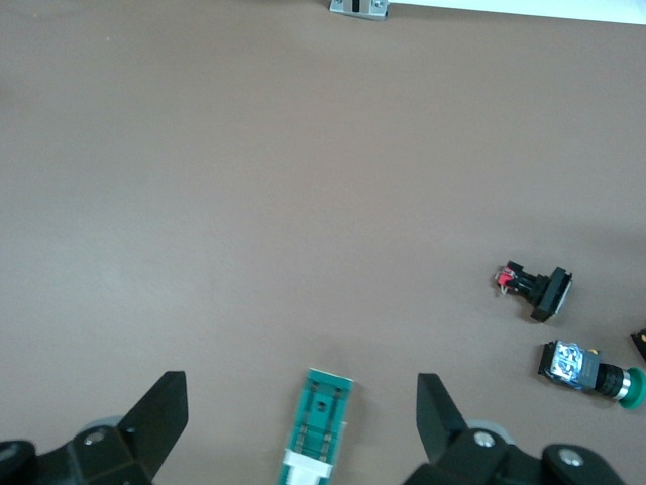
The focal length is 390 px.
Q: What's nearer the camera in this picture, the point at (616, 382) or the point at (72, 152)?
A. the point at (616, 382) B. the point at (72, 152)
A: A. the point at (616, 382)
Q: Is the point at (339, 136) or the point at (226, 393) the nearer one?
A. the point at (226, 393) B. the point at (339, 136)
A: A. the point at (226, 393)
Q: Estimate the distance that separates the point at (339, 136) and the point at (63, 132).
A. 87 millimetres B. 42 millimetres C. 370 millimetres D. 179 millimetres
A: C. 370 millimetres
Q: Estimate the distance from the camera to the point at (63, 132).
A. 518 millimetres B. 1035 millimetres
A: A. 518 millimetres
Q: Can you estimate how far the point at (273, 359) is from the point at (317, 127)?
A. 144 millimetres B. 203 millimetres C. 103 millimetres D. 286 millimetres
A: D. 286 millimetres
